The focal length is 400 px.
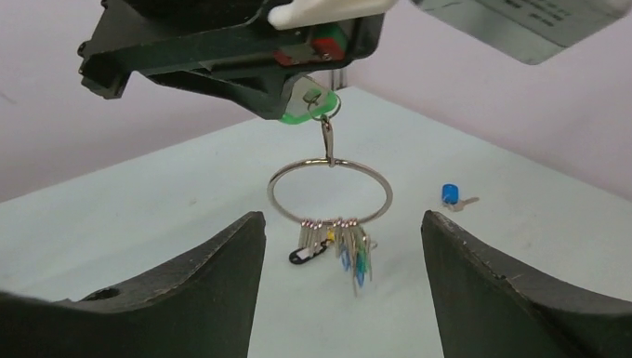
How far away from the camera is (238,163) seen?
64.1 centimetres

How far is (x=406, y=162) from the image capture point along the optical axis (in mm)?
636

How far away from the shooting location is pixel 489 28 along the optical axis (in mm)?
83

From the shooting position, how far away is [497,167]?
61.5cm

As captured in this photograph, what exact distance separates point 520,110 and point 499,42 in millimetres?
617

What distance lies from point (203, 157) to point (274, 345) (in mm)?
368

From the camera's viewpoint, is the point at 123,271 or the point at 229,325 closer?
the point at 229,325

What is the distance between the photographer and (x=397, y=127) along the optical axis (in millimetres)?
735

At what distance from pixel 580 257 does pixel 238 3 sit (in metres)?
0.50

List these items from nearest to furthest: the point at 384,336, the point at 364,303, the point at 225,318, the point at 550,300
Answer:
the point at 550,300, the point at 225,318, the point at 384,336, the point at 364,303

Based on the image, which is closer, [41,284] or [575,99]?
[41,284]

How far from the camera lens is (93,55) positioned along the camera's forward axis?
0.423 ft

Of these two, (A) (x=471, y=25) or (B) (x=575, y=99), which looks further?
(B) (x=575, y=99)

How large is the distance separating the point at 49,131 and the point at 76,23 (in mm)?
168

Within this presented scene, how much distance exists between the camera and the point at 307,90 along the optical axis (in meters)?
0.20

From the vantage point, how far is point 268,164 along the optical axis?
640 mm

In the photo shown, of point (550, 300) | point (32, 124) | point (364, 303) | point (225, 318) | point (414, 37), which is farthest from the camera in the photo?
point (414, 37)

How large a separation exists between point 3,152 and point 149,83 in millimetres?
228

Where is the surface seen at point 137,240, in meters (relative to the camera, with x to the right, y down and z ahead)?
(-0.216, 0.074, 0.501)

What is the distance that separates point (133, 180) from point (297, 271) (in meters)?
0.31

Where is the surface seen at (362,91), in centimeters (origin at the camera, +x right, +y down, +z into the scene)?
(10.3, -19.3, 87.6)

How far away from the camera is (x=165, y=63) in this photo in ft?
0.40

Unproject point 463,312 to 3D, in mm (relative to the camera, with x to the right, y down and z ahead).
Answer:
(37, 33, 97)
